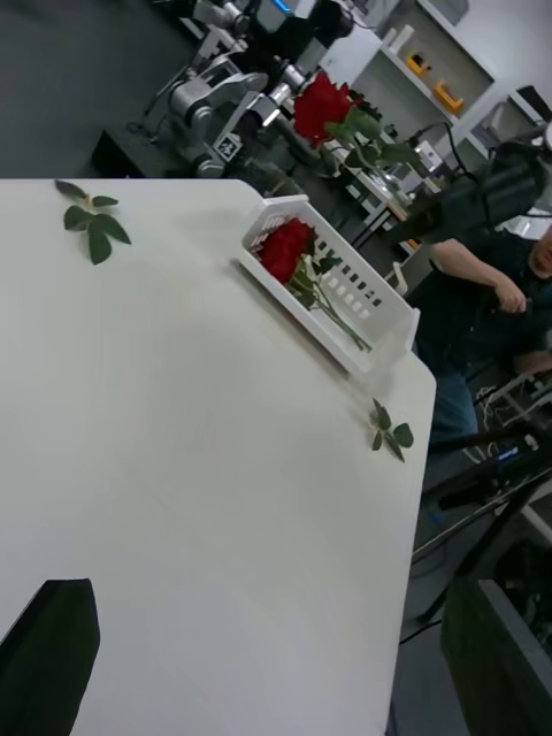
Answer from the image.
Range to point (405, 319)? Somewhere near 0.975 m.
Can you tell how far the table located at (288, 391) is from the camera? The table located at (288, 391) sits about 0.677 m away.
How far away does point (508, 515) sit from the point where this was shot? Somewhere near 1.421 m.
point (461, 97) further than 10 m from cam no
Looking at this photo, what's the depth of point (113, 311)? 0.544 m or so.
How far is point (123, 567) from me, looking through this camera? Around 0.361 m.
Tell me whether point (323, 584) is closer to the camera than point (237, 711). no
